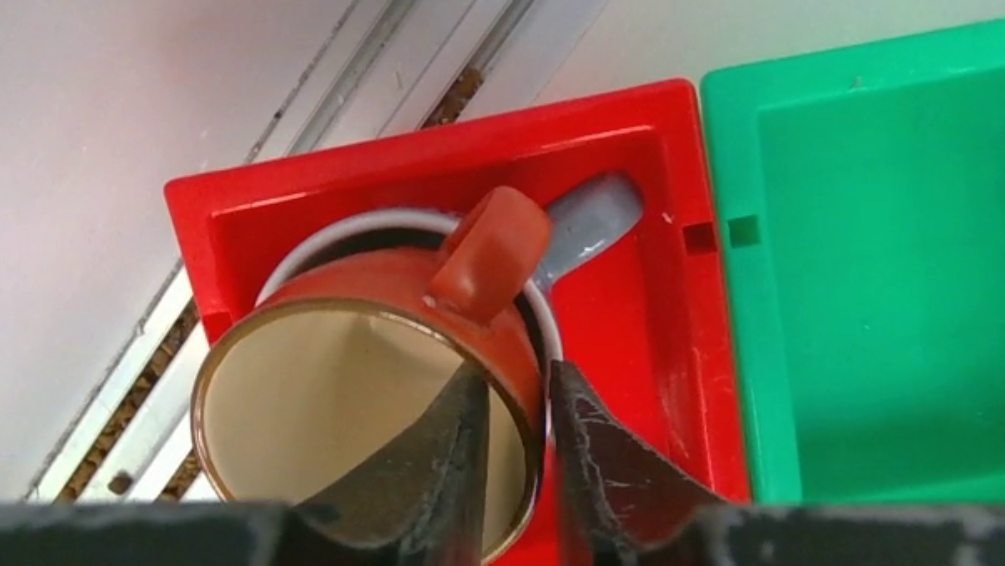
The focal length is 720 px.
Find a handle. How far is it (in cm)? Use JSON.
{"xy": [494, 244], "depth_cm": 12.0}
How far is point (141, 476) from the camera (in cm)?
28.7
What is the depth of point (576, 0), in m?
0.23
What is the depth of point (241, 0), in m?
0.24
